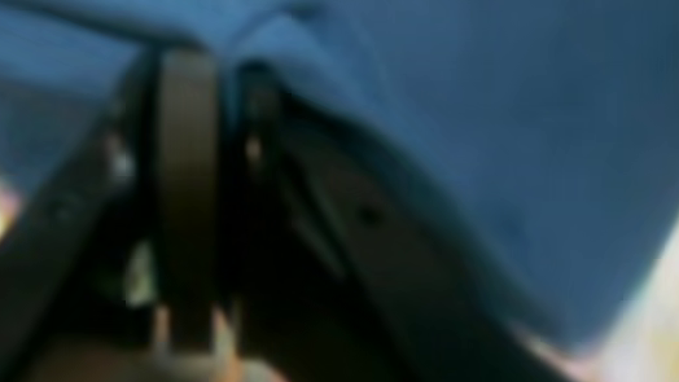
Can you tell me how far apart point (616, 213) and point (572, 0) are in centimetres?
5.0

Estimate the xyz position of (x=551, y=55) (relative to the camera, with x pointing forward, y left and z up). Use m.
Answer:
(0.177, -0.048, 0.032)

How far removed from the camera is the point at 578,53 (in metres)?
0.175

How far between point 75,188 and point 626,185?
135mm

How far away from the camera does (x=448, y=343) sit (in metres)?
0.067

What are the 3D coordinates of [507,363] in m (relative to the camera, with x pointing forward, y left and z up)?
(0.066, -0.014, -0.015)

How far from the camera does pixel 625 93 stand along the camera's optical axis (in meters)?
0.173

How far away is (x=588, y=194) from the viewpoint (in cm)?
17.7

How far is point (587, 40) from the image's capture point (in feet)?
0.573

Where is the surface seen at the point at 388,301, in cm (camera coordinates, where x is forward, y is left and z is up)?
(7.1, -0.4, -1.0)

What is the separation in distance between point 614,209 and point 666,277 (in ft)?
0.066

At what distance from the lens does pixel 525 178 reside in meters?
0.176

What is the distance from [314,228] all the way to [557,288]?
0.356 feet

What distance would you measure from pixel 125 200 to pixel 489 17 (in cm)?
12.0

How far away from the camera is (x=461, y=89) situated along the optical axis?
0.179 m

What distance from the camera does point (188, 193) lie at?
0.092 m

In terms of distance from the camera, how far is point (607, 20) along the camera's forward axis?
0.173 m
